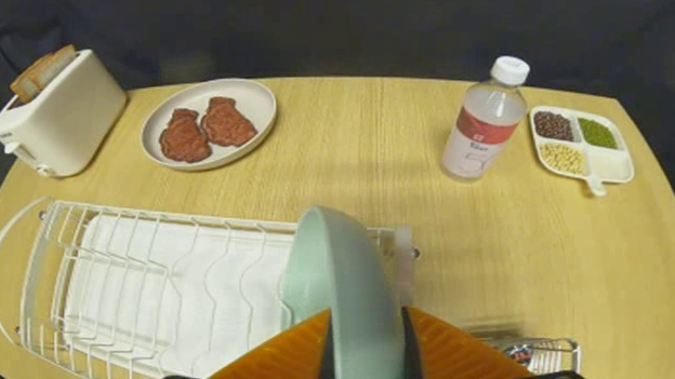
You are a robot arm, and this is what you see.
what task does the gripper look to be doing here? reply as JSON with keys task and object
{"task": "placing or lifting a dish at the drying rack", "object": "pale green dish"}
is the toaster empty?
no, there's bread in it
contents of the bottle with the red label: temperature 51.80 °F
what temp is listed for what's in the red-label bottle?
The contents of the red-label bottle are listed at 51.80 °F.
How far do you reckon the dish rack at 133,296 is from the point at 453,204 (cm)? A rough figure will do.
40cm
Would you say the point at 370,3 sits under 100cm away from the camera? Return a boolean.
true
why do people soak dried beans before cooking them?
so they cook faster and more evenly
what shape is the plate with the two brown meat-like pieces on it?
round and shallow
